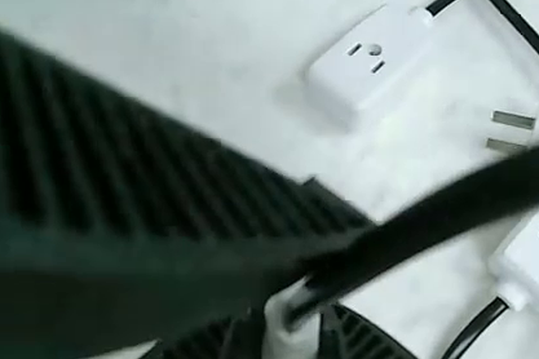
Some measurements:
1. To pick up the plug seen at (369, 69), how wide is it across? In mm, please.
about 33 millimeters
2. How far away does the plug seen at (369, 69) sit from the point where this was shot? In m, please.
about 0.223 meters
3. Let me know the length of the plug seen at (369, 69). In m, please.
about 0.057 meters
